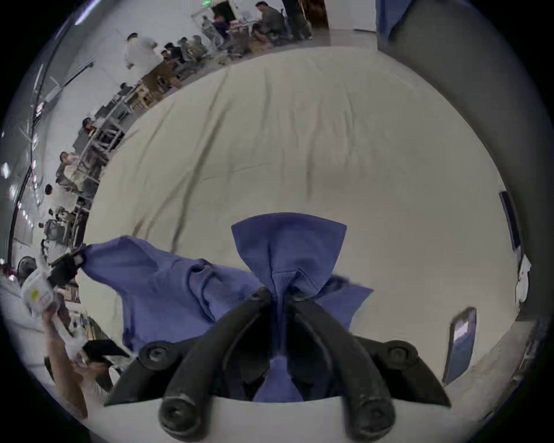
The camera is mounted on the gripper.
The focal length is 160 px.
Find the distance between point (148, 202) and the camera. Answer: 38.1 centimetres
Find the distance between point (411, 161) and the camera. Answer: 24.2 centimetres
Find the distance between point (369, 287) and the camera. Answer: 20.3 centimetres
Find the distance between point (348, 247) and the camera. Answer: 23.0 centimetres
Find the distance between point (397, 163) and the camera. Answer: 24.9 centimetres
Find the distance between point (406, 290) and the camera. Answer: 18.4 centimetres
